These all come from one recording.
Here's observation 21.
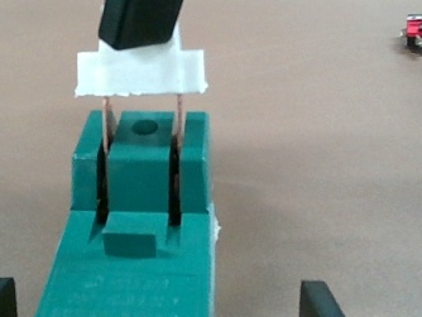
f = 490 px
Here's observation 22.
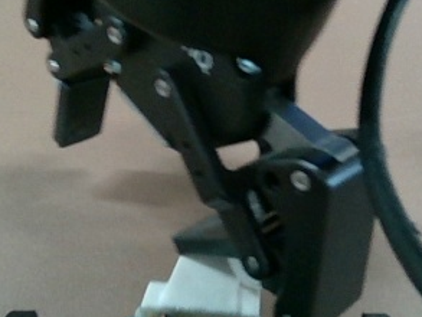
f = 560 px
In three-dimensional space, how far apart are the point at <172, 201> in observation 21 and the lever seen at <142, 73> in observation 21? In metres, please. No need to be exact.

0.04 meters

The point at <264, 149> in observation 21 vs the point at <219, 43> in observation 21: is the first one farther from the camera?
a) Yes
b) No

b

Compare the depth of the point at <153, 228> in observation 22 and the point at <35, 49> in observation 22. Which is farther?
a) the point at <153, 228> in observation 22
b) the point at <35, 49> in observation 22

b

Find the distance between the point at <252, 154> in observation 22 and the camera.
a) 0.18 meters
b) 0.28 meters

b

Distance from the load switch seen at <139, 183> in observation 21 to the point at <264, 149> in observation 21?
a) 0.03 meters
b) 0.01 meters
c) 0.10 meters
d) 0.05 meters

c

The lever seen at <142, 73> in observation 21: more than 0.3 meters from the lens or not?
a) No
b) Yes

a

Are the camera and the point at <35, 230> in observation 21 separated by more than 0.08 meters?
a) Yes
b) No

a

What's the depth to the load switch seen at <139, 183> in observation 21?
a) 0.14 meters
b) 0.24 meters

a

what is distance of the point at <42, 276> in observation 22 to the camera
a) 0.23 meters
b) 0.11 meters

a

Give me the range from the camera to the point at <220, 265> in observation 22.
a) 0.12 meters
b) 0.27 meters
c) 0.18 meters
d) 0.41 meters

c

